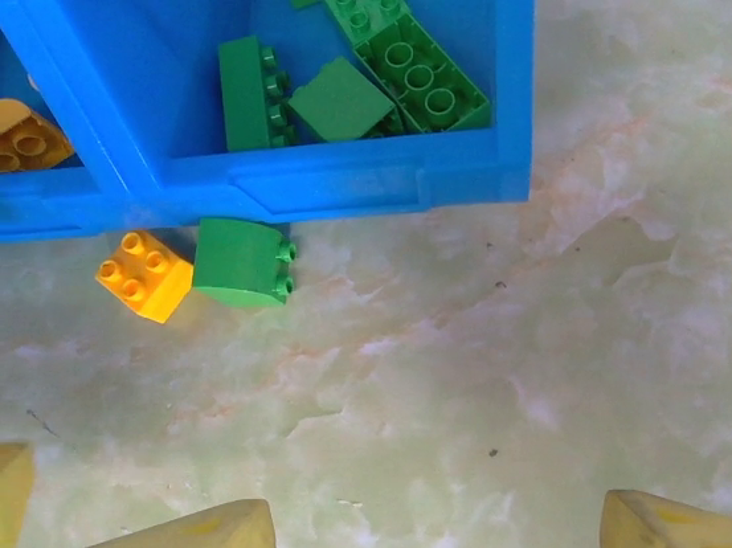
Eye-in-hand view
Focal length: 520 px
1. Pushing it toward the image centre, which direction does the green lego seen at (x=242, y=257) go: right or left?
right
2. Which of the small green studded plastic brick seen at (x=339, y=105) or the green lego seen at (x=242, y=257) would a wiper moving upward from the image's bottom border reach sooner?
the green lego
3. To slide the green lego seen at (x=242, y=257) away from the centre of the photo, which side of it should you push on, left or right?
right
